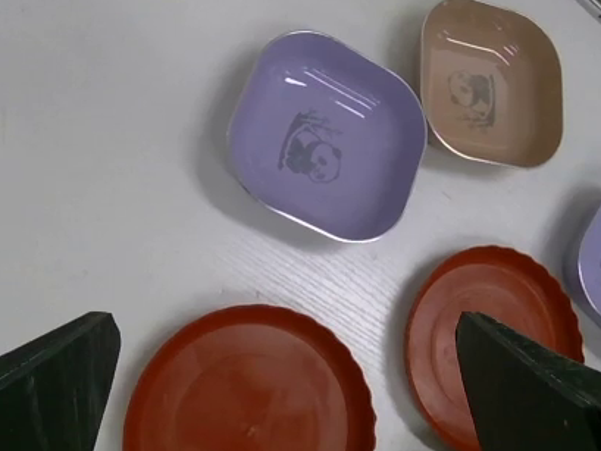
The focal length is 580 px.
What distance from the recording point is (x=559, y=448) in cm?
9.0

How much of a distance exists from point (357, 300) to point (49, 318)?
0.708ft

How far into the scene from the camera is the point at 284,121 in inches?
17.42

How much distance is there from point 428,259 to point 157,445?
0.248 metres

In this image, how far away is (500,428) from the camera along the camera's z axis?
11.8 cm

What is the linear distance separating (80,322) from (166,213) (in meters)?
0.272

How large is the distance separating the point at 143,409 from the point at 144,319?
5.8 cm

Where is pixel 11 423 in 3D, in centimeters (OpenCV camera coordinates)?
(-4.9, 3.4, 9.6)

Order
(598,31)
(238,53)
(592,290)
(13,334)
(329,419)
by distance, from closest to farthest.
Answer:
(13,334) < (329,419) < (238,53) < (592,290) < (598,31)

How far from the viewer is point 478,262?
0.477 metres

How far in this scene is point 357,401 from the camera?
41.2cm

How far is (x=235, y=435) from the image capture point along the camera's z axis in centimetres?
38.4

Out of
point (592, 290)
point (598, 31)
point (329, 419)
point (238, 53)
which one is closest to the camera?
point (329, 419)

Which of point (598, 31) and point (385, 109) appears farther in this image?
point (598, 31)

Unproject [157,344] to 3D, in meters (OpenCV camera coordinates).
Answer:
(-0.095, 0.080, 0.380)

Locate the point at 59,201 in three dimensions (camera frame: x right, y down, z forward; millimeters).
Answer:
(-157, -15, 377)

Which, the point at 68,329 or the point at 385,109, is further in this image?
the point at 385,109

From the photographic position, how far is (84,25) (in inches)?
16.04

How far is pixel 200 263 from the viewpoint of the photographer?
401mm

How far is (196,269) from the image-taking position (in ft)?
1.308

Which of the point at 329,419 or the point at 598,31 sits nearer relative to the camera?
the point at 329,419

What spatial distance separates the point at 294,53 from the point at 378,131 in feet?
0.297

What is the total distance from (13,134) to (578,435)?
0.381 meters
